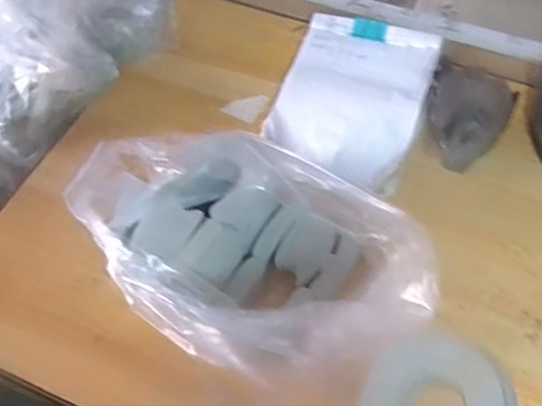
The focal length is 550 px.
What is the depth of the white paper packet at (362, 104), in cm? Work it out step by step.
Endpoints: (394, 25), (332, 174)
Physical span ~ 22.2 cm
Span in pixels = sqrt((394 - 332)**2 + (174 - 25)**2) = 161 px
Depth = focal length * physical span / span in pixels = 550 * 22.2 / 161 = 75.8 cm
